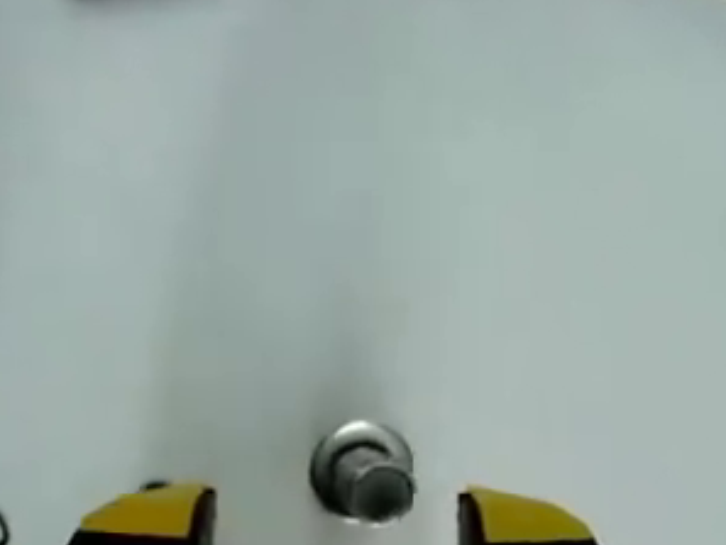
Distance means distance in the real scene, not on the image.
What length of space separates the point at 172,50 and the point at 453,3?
0.500ft

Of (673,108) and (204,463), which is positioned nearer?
(204,463)

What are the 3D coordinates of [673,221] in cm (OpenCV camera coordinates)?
(16.1, -2.6, 23.3)

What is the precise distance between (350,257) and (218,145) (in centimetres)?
7.6

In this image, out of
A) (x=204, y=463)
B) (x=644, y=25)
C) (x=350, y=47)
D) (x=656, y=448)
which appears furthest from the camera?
(x=644, y=25)

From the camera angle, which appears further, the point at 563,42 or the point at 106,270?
the point at 563,42

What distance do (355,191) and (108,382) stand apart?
0.127 metres

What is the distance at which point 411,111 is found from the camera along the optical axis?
231 mm

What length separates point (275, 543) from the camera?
171 millimetres

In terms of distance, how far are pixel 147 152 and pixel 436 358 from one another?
0.151m

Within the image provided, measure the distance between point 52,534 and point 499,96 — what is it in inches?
11.04

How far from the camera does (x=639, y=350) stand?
0.210 m

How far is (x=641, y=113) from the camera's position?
251 millimetres

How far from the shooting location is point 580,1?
0.272 meters

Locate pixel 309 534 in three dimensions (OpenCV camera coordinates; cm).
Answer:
(-1.8, 9.7, 17.4)

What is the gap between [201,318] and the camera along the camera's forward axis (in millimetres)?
193

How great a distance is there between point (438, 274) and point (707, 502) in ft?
0.580

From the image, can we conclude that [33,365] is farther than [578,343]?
No

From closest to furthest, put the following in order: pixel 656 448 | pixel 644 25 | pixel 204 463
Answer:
pixel 204 463, pixel 656 448, pixel 644 25

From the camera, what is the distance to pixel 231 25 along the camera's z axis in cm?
23.6

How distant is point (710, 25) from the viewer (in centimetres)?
29.1

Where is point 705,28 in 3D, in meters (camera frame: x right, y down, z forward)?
(0.256, -0.176, 0.289)

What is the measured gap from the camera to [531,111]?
9.44 inches
